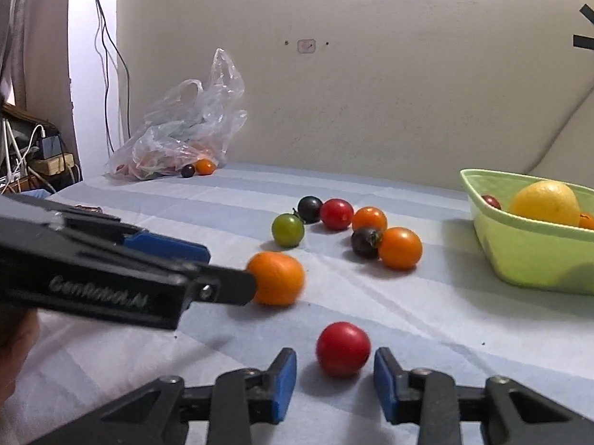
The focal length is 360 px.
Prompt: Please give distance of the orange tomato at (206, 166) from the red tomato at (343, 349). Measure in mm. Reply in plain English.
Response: Measured point to point, the orange tomato at (206, 166) and the red tomato at (343, 349) are 508 mm apart.

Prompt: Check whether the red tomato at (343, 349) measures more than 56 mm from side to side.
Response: Nope

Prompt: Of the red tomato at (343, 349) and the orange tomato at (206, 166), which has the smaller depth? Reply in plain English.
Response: Of the red tomato at (343, 349) and the orange tomato at (206, 166), the lower depth value goes to the red tomato.

